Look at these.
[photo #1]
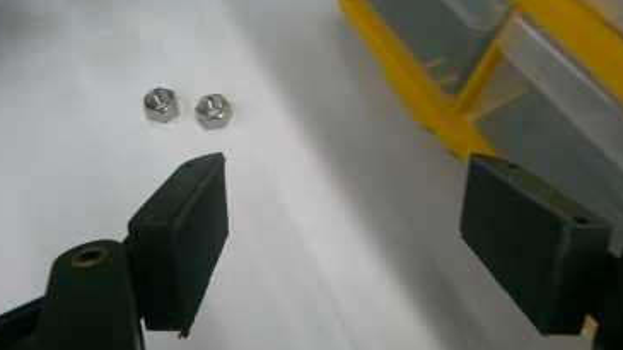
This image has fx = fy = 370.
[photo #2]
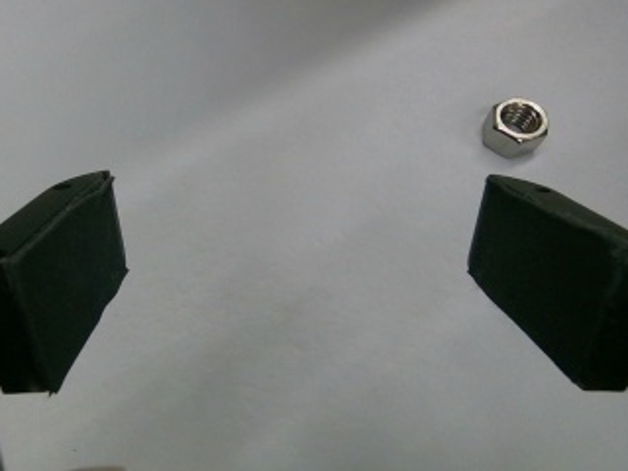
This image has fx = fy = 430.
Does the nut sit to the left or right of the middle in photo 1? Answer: Left
